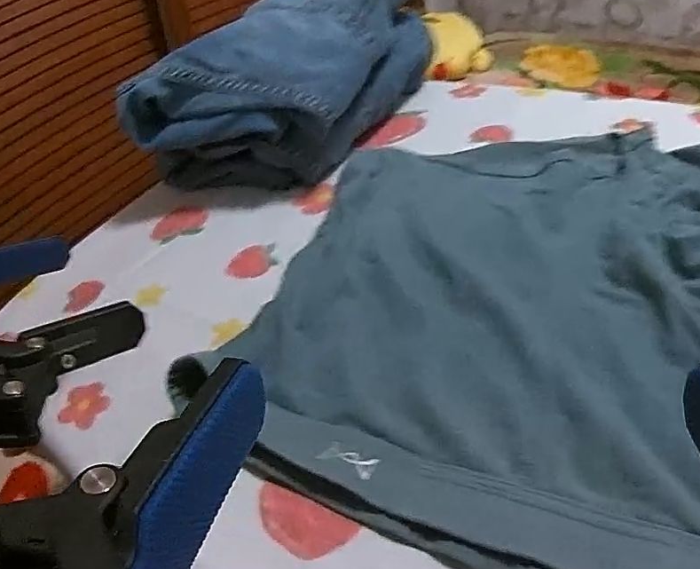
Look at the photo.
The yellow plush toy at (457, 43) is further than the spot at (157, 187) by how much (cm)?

Approximately 71.2 centimetres.

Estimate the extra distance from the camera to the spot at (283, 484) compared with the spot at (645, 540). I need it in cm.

The spot at (283, 484) is 5.6 centimetres farther back.

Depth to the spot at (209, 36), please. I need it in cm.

Close to 36.4 centimetres.

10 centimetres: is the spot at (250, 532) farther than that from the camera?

Yes

